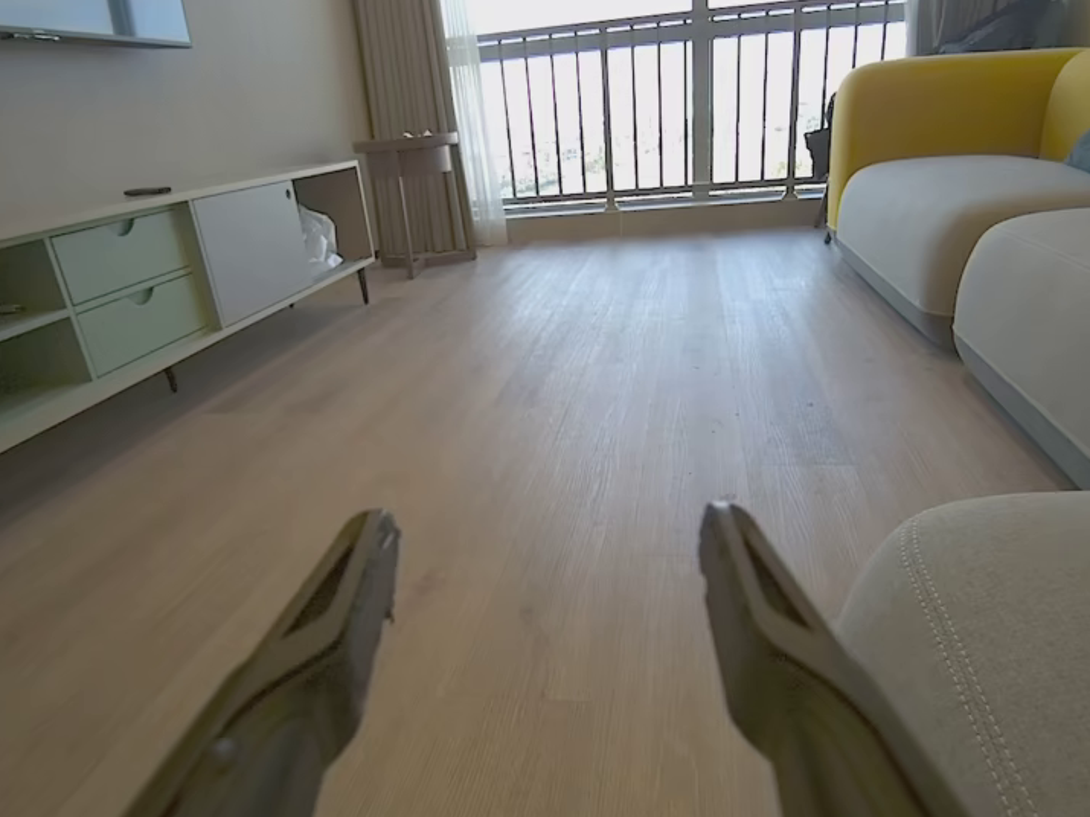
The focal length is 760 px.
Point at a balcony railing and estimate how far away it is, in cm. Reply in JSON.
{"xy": [593, 101], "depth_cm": 330.3}
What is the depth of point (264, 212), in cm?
205.7
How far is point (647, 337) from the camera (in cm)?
199.8
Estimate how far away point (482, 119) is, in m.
3.288
